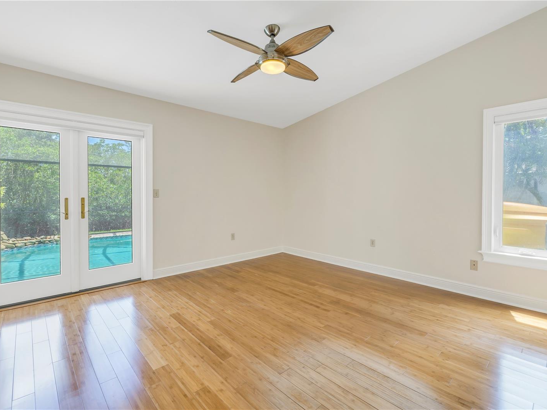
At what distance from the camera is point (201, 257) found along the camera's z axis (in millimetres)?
4503

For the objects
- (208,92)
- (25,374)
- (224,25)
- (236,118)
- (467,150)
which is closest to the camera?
(25,374)

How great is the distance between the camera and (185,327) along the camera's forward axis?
251 cm

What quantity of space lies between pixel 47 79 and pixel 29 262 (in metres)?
2.18

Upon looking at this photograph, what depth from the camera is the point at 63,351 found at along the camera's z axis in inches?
84.1

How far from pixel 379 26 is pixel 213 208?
352 centimetres

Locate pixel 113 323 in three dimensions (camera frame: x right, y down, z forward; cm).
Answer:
(-158, 117, 260)

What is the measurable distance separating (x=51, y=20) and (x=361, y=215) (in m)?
4.41

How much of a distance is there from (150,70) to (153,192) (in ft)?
5.45

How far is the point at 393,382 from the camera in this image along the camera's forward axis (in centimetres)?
173

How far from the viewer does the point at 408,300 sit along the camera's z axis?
311 cm

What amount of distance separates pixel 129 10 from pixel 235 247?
12.3ft

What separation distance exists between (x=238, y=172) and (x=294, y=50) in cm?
291

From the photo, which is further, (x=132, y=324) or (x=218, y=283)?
(x=218, y=283)

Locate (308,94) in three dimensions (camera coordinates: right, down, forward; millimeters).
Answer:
(575, -1807, 4251)

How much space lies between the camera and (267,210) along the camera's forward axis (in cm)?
556

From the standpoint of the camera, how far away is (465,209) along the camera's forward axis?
3290mm

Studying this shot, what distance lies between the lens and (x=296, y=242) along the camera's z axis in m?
5.58

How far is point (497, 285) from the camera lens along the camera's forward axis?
3054 millimetres

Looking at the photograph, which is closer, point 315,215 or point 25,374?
point 25,374

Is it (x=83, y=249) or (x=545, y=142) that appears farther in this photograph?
(x=83, y=249)

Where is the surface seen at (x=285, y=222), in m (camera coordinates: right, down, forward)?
(0.27, 0.38, 5.83)

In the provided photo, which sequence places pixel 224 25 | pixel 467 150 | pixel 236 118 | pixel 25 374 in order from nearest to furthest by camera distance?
1. pixel 25 374
2. pixel 224 25
3. pixel 467 150
4. pixel 236 118
